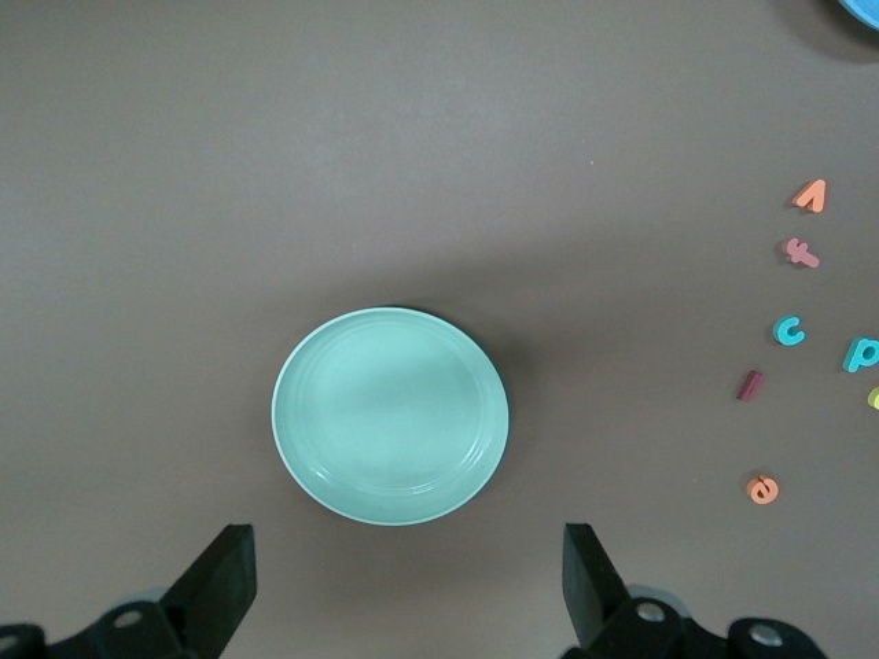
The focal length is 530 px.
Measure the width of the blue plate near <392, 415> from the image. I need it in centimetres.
19.6 centimetres
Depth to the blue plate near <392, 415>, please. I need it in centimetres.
46.5 centimetres
